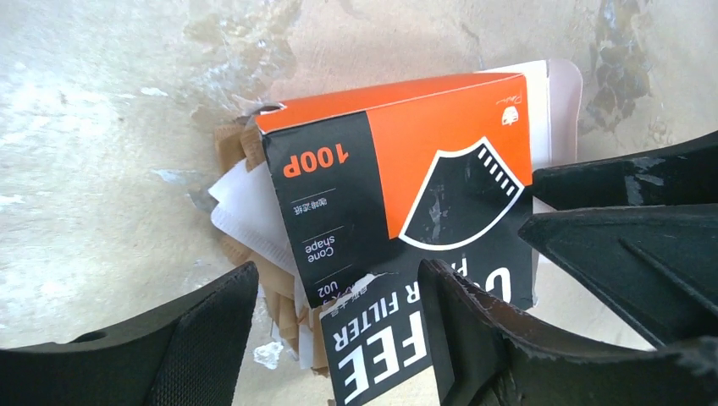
the spot at pixel (38, 337) observed depth (centimeters) = 14.8
the spot at pixel (675, 343) depth from viewpoint (centimeters) = 12.7
spatial distance the spot at pixel (675, 343) to the spot at pixel (30, 168) (centimeters) = 24.5
depth at the spot at pixel (108, 318) (centimeters) = 15.8
the spot at pixel (90, 187) observed depth (centimeters) = 14.6
the spot at pixel (132, 124) distance to camera (centimeters) = 14.9
